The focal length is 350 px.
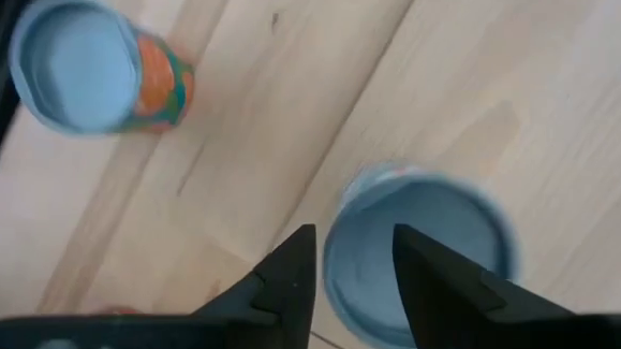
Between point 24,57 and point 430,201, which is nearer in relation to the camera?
point 430,201

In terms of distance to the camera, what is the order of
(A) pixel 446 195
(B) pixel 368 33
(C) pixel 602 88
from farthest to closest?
(B) pixel 368 33 → (C) pixel 602 88 → (A) pixel 446 195

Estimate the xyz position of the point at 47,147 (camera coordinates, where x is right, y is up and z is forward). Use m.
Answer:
(-0.174, 0.018, 0.236)

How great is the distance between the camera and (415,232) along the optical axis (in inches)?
3.73

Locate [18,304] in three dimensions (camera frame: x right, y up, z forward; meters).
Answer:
(-0.207, -0.092, 0.251)

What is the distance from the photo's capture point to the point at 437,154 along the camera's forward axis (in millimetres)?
165

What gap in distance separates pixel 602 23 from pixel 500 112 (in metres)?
0.06

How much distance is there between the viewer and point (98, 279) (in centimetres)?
24.2

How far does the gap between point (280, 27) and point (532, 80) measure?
0.14 metres

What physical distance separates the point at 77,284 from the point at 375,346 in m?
0.22

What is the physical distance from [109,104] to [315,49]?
0.373 ft

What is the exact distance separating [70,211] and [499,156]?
10.45 inches

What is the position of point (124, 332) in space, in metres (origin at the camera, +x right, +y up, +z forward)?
(-0.018, -0.016, 0.035)

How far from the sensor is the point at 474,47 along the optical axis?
0.519 ft

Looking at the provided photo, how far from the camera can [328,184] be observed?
17.3cm

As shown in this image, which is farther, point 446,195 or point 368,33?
point 368,33

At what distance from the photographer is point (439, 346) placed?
7.2cm

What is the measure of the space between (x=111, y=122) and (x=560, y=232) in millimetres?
222

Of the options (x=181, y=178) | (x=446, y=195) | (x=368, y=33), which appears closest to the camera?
(x=446, y=195)

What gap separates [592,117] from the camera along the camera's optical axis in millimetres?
156

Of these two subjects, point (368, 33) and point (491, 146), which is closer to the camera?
point (491, 146)

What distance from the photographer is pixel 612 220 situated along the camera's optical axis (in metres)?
0.16

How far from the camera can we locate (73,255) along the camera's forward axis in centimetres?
24.2
